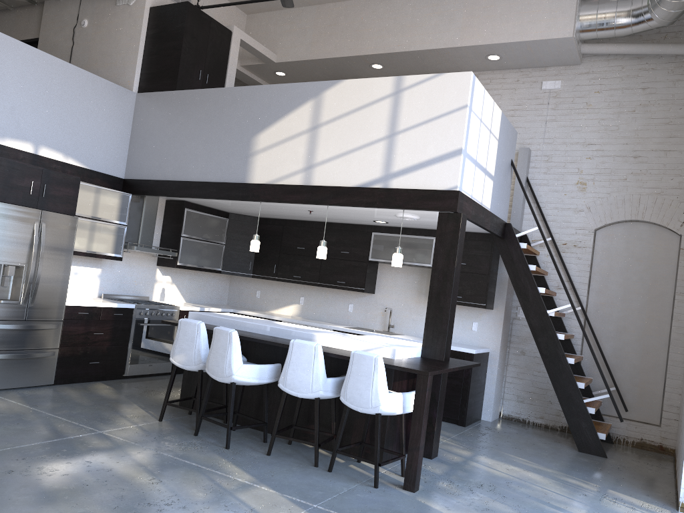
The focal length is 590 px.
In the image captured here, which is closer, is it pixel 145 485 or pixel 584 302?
pixel 145 485

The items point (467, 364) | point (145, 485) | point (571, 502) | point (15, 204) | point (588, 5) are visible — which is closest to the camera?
point (145, 485)

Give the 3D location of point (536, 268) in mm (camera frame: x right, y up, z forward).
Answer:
(2207, -29, 6738)

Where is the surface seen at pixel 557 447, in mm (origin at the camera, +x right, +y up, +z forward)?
(2312, -1948, 6357)

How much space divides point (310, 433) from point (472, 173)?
2842 millimetres

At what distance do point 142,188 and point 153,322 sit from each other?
1.64 metres

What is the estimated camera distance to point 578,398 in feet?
20.7

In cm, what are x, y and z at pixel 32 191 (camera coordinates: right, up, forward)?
(-301, 72, 577)

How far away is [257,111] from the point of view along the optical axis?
652cm

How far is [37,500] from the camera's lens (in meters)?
3.30

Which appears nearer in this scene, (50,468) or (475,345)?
(50,468)

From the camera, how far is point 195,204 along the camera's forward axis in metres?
8.11

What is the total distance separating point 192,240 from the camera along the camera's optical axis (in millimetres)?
8114

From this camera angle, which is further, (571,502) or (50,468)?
(571,502)

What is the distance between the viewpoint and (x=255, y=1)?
24.9ft

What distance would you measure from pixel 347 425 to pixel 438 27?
17.4 ft

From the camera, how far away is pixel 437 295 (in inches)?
210

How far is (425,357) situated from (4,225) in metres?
4.07

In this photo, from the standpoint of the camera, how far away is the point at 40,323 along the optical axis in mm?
5902

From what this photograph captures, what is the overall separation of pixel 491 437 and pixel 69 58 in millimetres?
7368

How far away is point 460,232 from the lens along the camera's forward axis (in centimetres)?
530

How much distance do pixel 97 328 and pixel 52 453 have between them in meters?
2.60

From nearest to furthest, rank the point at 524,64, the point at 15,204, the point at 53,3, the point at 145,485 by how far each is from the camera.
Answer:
the point at 145,485
the point at 15,204
the point at 524,64
the point at 53,3
